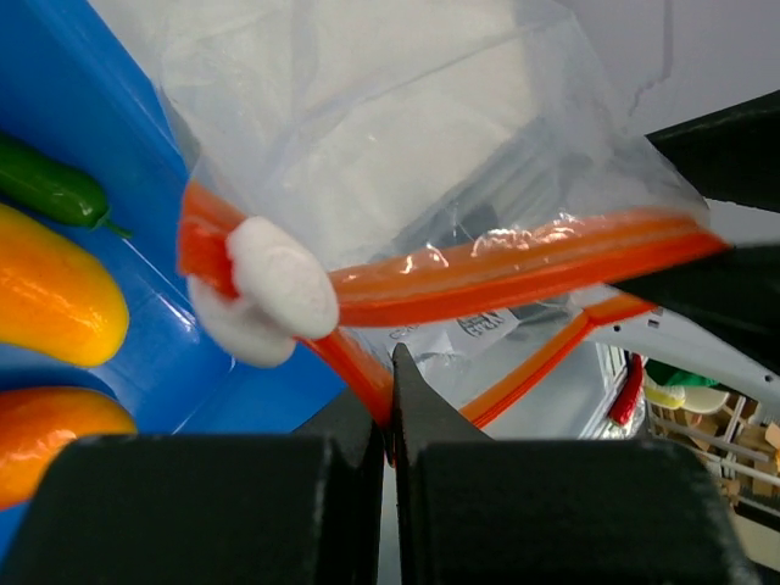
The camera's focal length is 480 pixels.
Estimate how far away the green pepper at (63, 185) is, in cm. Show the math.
Actual size ≈ 3.0 cm
Endpoints: (49, 217), (73, 167)
Size in pixels = √((73 - 49)² + (217 - 167)²) = 55 px
Depth = focal length · actual size / size in pixels = 480 · 3.0 / 55 = 26.2 cm
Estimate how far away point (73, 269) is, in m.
0.247
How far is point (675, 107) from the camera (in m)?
0.556
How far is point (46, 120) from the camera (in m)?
0.235
